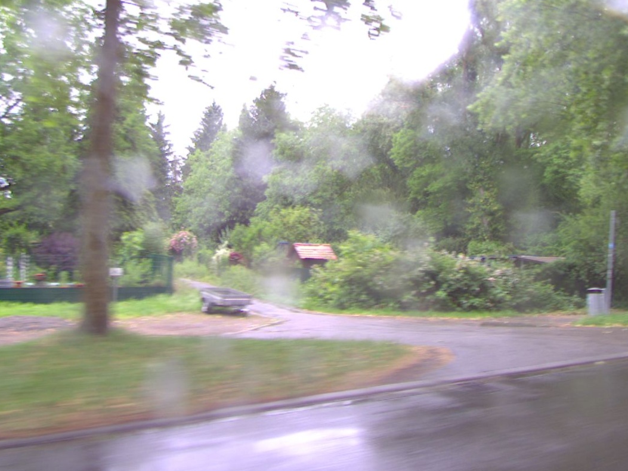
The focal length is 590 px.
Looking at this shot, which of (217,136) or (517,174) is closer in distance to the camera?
(517,174)

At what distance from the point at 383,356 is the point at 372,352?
16cm

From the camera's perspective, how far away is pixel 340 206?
6303 centimetres

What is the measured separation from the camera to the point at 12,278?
24732 millimetres

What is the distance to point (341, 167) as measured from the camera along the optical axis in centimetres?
6328

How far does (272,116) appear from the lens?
10982 millimetres

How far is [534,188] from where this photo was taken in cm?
4809

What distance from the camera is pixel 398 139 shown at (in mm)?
55814

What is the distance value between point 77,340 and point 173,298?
1483 cm

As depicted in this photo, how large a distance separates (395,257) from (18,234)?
3162cm

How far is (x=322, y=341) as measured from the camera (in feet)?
27.5

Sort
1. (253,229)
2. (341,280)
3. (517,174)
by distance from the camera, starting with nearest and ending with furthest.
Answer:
(341,280), (253,229), (517,174)

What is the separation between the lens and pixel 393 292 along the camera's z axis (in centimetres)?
2287

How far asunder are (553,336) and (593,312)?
18.6 feet

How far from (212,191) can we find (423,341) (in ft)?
208

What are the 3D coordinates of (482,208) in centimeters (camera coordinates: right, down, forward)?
(1340, -203, 4837)

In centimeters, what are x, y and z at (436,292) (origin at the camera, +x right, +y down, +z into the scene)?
(458, 207, 2251)

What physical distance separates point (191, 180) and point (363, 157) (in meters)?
22.2

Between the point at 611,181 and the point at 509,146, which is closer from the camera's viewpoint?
the point at 611,181

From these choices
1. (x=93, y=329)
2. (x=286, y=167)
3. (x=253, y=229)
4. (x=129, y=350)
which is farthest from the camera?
(x=286, y=167)

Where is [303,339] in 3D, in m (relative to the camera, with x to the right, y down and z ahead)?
(-0.16, 1.46, 8.57)

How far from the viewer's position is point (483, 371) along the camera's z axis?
7413 millimetres

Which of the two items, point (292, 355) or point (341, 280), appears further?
point (341, 280)
